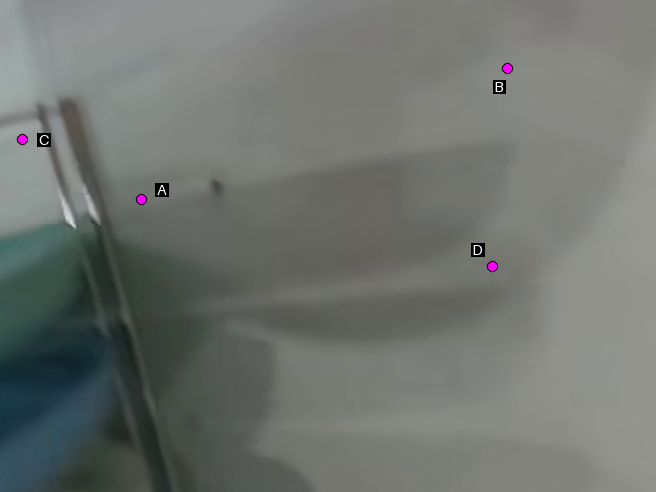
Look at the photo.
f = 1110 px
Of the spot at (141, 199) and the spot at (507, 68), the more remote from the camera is the spot at (141, 199).
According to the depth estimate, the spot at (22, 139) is 33.6 centimetres from the camera.
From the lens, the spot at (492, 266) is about 26.2 centimetres away.
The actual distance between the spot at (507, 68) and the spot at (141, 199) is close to 11.7 centimetres.
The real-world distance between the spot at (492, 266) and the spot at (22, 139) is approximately 15.5 centimetres.
